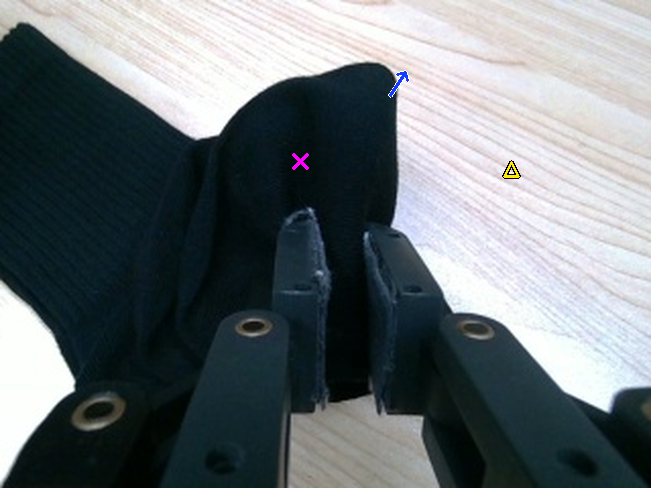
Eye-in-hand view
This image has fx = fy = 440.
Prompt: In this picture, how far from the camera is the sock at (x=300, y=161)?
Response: About 10.9 cm

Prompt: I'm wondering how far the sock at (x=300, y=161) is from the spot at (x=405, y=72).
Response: About 9.8 cm

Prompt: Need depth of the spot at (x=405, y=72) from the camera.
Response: About 18.4 cm

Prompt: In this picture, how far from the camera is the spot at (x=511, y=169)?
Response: About 16.8 cm

